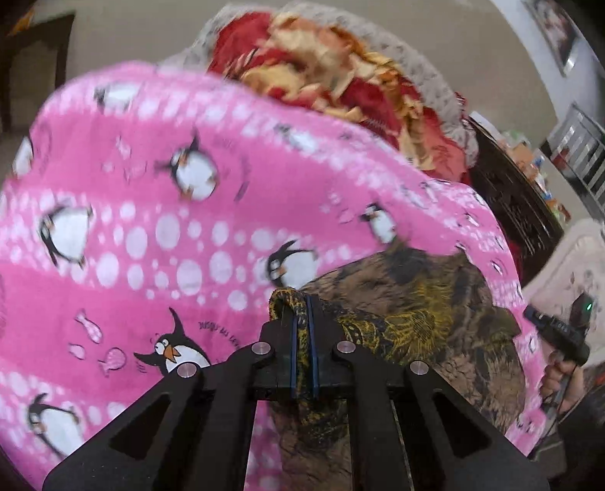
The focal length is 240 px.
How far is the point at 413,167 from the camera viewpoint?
0.432m

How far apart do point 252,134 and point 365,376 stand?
0.199 meters

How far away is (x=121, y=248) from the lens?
13.1 centimetres

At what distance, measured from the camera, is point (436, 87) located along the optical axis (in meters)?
0.723

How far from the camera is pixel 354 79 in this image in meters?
0.551

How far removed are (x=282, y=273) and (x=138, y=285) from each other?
0.111m

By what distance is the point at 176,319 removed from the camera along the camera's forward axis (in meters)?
0.135

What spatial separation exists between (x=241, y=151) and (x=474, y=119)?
5.475 ft

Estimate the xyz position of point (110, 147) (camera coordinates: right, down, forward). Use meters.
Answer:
(-0.158, -0.082, 0.136)

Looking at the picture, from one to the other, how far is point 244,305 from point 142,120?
0.179 meters

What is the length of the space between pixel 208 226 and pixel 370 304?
0.497 ft

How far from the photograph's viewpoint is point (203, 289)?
0.505 ft

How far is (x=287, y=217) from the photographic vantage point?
201 millimetres

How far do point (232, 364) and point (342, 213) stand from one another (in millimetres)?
186

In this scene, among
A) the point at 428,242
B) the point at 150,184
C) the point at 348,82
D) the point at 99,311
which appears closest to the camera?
the point at 99,311

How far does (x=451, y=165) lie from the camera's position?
785 mm

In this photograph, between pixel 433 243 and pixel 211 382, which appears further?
pixel 433 243

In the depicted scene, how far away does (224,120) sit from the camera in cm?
18.2

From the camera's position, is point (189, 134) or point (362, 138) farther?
point (362, 138)

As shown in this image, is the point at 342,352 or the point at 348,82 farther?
the point at 348,82

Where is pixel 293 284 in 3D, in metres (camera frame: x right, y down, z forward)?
(-0.007, 0.032, 0.194)

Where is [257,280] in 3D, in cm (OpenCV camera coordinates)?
(-3.4, 2.7, 17.9)

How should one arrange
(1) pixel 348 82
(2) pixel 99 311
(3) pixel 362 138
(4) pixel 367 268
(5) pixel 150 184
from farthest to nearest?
(1) pixel 348 82, (3) pixel 362 138, (4) pixel 367 268, (5) pixel 150 184, (2) pixel 99 311
